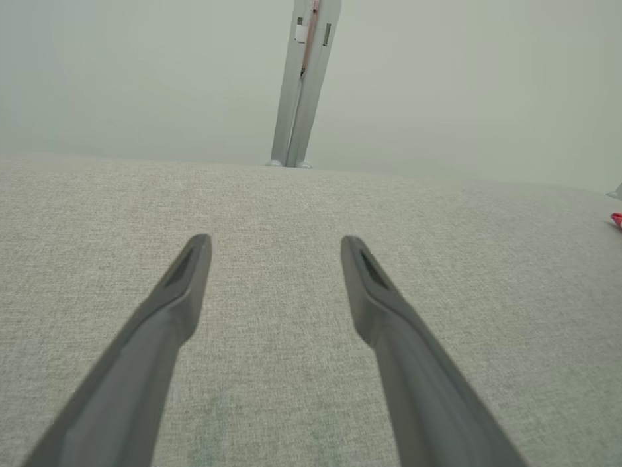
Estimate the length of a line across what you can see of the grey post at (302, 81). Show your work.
Physical size ≈ 7.7 cm
Edges: (282, 78), (322, 85)
Size in the image = √((322 − 282)² + (85 − 78)²) = 41 px
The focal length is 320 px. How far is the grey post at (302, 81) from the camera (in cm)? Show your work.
Distance from the camera = focal length × physical size / size in the image = 320 × 7.7 / 41 = 60.1 cm
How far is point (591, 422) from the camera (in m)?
0.17
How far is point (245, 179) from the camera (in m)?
0.34
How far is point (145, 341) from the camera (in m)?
0.07
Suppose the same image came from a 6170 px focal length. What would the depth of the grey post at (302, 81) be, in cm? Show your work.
Distance from the camera = focal length × physical size / size in the image = 6170 × 7.7 / 41 = 1158.8 cm
